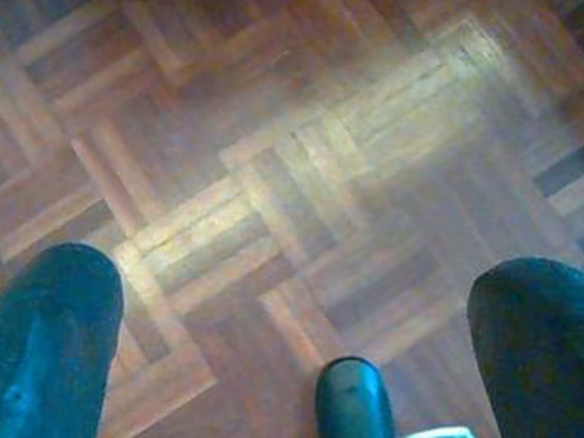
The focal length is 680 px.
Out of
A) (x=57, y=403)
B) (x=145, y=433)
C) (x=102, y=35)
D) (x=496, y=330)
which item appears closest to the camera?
(x=57, y=403)

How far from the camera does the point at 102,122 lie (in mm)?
709

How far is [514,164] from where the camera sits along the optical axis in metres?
0.69

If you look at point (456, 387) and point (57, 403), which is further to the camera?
point (456, 387)

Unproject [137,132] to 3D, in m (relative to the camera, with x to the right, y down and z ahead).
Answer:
(-0.164, -0.091, 0.706)

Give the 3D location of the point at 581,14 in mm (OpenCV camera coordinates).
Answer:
(299, -212, 727)

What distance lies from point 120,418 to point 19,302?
24.47 inches

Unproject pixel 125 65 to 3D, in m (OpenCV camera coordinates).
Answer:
(-0.180, -0.164, 0.721)

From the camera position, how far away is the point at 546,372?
0.08 m

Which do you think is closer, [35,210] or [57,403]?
[57,403]

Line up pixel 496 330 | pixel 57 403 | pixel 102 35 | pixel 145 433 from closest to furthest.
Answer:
pixel 57 403
pixel 496 330
pixel 145 433
pixel 102 35

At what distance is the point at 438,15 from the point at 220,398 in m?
0.46

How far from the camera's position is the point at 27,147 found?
0.71 metres

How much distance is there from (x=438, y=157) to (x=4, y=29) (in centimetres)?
49.0

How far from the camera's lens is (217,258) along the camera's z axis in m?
0.68

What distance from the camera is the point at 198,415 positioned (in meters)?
0.65

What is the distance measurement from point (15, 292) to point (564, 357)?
63 mm

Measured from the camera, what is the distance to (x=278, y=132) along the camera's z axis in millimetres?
702

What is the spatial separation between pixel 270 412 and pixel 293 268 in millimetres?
142

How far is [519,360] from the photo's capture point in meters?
0.09

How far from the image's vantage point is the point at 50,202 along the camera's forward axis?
69.4 centimetres

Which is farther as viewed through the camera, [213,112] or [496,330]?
[213,112]

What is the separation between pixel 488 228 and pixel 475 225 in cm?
1.3
